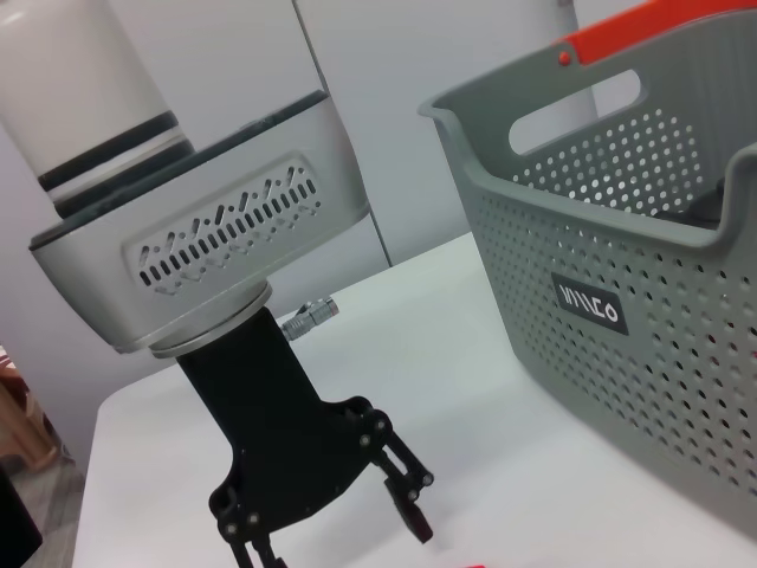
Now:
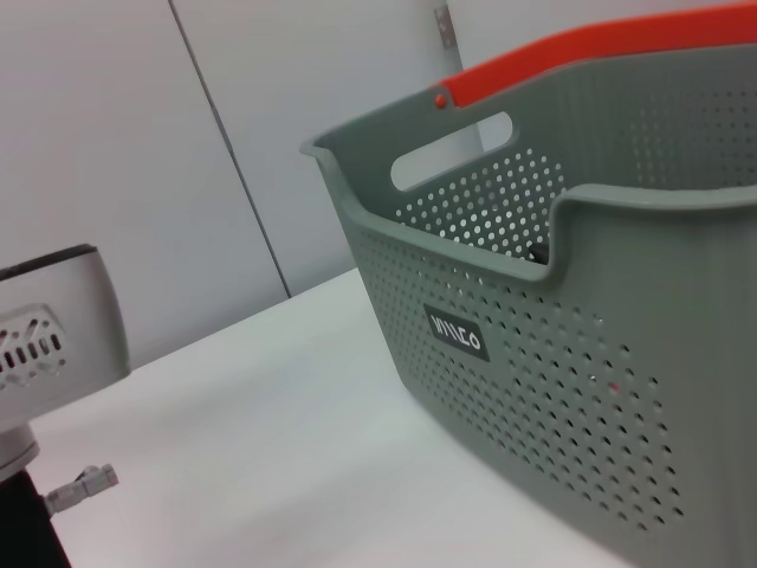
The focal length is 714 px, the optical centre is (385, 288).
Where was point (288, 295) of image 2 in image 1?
[389, 264]
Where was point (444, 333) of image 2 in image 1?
[573, 304]
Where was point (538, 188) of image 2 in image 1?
[667, 152]
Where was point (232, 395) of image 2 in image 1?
[339, 362]
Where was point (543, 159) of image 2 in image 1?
[673, 120]
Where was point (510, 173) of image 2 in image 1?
[636, 135]
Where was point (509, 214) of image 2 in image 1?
[633, 180]
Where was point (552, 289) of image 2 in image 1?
[718, 256]
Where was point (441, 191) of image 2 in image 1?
[562, 154]
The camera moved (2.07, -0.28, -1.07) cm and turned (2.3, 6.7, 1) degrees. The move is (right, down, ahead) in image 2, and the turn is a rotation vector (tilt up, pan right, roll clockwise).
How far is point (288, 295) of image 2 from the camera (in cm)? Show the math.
Match in image 1: (389, 264)
Lens distortion: small
With the camera's turn undone = (389, 264) rotated by (-2.3, -6.7, -1) degrees = (305, 293)
Parallax in x = 305 - 288 = 17 px
Pixels from centre = 305 - 385 = -80 px
Depth = (focal length * move right - pixels from centre * move ahead) / parallax = (714 * 2.07 - (-80) * (-1.07)) / 17 = (1477.98 - 85.6) / 17 = 1392.38 / 17 = 81.9 cm
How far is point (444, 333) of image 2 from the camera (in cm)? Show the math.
Match in image 1: (573, 304)
Lens distortion: small
With the camera's turn undone = (573, 304) rotated by (-2.3, -6.7, -1) degrees = (487, 330)
Parallax in x = 487 - 444 = 43 px
Pixels from centre = 487 - 385 = 102 px
Depth = (focal length * move right - pixels from centre * move ahead) / parallax = (714 * 2.07 - 102 * (-1.07)) / 43 = (1477.98 - (-109.14)) / 43 = 1587.12 / 43 = 36.9 cm
